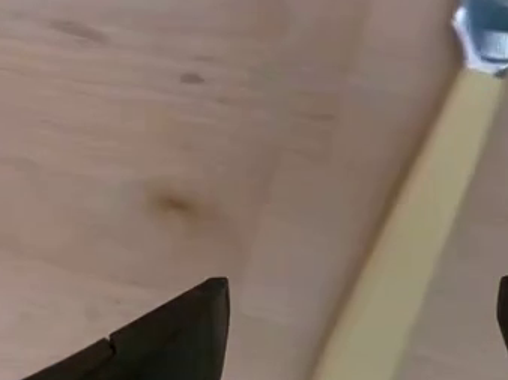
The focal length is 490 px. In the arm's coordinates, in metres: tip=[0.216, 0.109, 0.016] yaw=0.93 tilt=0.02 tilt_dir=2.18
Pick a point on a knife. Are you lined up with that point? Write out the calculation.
Knife: pixel (411, 247)
Spot straight below the gripper: (353, 250)
Offset right in the image ≈ 0.016 m
Offset up in the image ≈ 0.001 m
Image right, in the arm's axes = (cos(yaw), sin(yaw)) = (cos(0.93), sin(0.93)) = (0.598, 0.802)
Image up, in the arm's axes = (-sin(yaw), cos(yaw)) = (-0.802, 0.598)
Move = offset right × image right + offset up × image up = 0.016 × (0.598, 0.802) + 0.001 × (-0.802, 0.598) = (0.009, 0.013) m
Goal = tip + move = (0.216, 0.109) + (0.009, 0.013) = (0.225, 0.122) m
Distance to move = √(0.009² + 0.013²) = 0.016 m
Lined up (within 0.02 m)? 0.016 < 0.02, so yes
